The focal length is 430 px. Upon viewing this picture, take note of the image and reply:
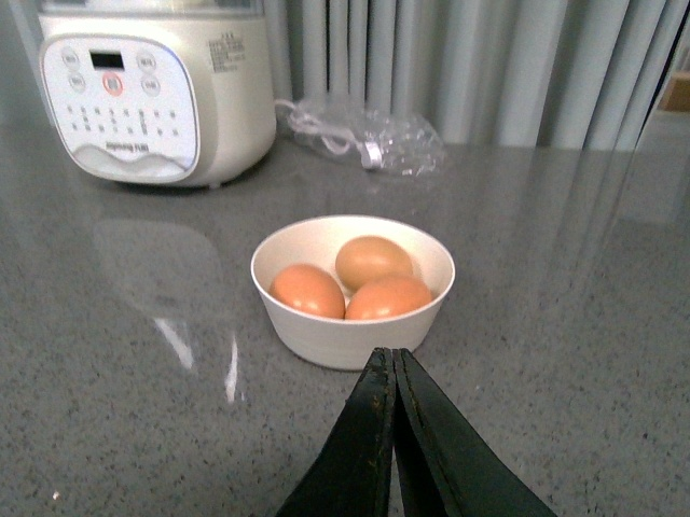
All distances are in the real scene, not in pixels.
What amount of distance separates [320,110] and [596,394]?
1.682ft

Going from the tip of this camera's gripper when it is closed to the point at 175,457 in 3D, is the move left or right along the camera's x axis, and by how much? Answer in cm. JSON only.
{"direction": "left", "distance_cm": 8.5}

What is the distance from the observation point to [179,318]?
27.8cm

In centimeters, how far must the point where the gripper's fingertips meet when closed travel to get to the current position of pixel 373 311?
12.5

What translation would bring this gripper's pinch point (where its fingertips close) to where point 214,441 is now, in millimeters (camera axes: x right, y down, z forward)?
(-70, 61, 100)

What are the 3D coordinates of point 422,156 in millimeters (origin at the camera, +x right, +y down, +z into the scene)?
(93, -131, 525)

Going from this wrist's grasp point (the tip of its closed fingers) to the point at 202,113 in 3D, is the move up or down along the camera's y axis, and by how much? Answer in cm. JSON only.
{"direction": "up", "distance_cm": 16.1}

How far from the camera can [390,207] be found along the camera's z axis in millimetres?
445

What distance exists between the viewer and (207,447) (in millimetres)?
197

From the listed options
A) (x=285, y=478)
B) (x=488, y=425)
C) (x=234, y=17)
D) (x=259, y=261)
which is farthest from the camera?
(x=234, y=17)

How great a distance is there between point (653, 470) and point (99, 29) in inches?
19.11

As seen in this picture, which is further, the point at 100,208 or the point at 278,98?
the point at 278,98

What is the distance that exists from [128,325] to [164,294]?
3.7 centimetres

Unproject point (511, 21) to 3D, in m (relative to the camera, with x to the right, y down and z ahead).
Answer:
(0.230, -0.338, 0.591)

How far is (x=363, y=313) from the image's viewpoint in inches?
8.90

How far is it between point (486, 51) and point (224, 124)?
0.405m

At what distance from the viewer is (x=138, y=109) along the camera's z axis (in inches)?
15.37

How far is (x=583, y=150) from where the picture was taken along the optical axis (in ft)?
2.098

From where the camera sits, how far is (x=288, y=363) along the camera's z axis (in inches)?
9.66

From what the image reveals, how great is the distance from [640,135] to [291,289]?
25.41 inches

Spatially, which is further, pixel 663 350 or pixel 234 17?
pixel 234 17

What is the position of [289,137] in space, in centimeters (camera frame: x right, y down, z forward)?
(-8.6, -19.3, 65.5)

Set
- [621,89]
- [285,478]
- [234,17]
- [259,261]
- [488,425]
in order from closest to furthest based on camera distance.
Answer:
[285,478] → [488,425] → [259,261] → [234,17] → [621,89]

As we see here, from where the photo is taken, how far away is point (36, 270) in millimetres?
326

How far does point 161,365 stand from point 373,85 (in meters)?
0.518

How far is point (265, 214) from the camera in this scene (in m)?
0.419

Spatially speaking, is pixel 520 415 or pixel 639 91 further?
pixel 639 91
